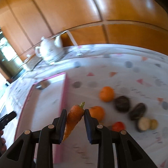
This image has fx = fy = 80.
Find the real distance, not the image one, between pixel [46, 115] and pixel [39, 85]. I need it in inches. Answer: 5.6
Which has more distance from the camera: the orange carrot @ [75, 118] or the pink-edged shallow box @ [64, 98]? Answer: pink-edged shallow box
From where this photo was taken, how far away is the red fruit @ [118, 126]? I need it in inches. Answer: 5.3
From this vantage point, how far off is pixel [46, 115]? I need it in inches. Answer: 8.5
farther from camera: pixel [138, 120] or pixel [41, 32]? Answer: pixel [41, 32]
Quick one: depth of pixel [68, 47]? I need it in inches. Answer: 20.2
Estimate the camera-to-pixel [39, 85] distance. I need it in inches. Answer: 11.6
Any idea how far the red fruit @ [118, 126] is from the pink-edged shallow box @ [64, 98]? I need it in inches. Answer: 6.5
